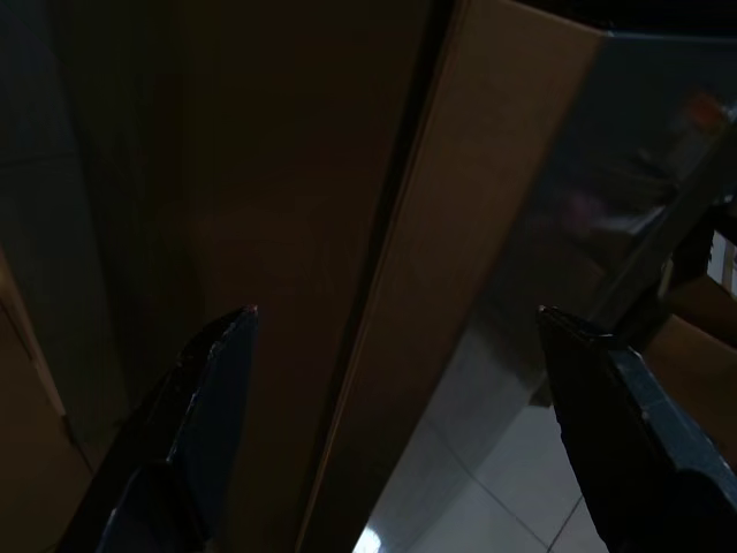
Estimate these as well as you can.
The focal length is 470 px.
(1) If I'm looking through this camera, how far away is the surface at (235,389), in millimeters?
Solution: It's 91 millimeters away.
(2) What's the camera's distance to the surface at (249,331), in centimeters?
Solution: That's 10.2 centimeters.
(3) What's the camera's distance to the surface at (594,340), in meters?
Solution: 0.085 meters.
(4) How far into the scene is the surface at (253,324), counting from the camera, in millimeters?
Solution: Looks like 105 millimeters.
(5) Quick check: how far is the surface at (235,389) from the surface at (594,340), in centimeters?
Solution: Looks like 6.8 centimeters.
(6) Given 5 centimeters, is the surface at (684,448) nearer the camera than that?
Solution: No.
